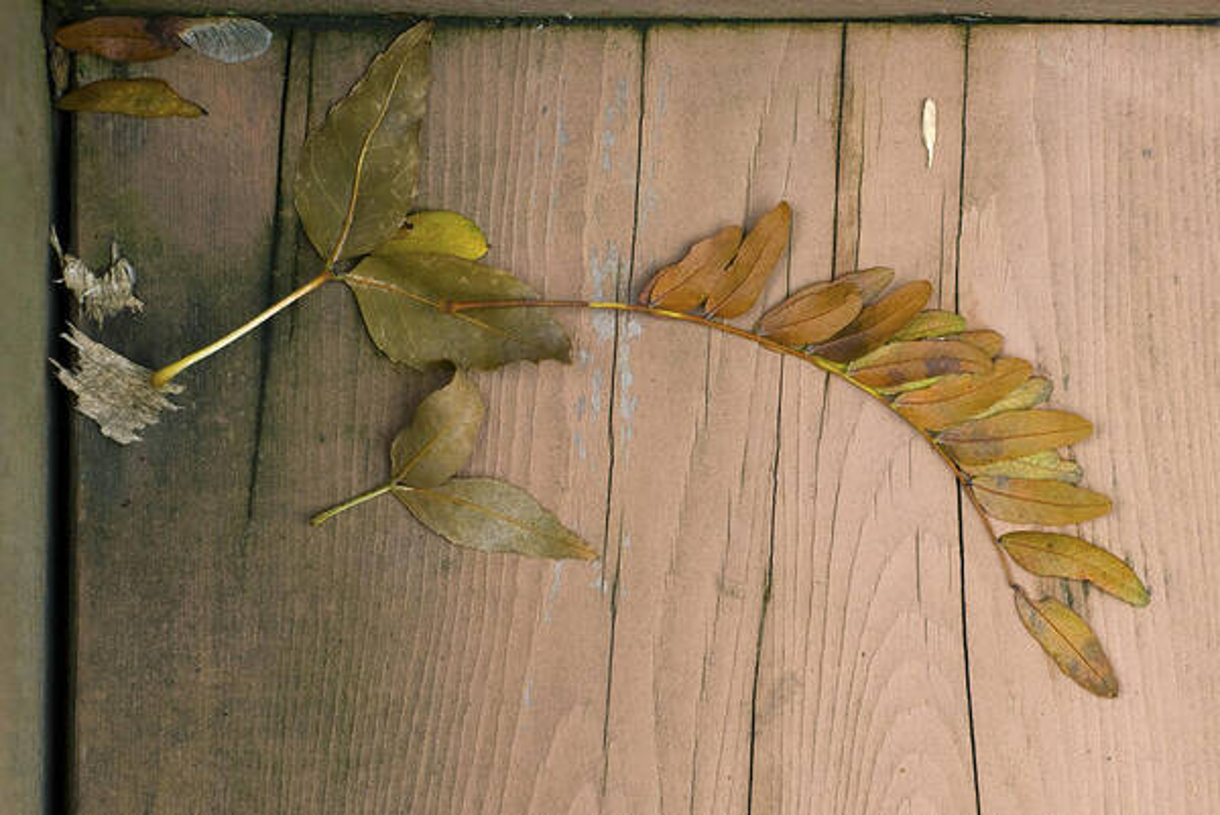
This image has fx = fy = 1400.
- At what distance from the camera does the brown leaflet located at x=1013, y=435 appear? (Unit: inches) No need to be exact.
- 13 in
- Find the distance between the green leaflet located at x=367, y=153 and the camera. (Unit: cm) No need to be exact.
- 33 cm
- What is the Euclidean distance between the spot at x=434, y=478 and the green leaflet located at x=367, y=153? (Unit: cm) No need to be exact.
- 8 cm
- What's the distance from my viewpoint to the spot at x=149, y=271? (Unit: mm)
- 339 mm
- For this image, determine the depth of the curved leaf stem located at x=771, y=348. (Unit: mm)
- 338 mm
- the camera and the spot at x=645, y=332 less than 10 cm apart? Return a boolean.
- False
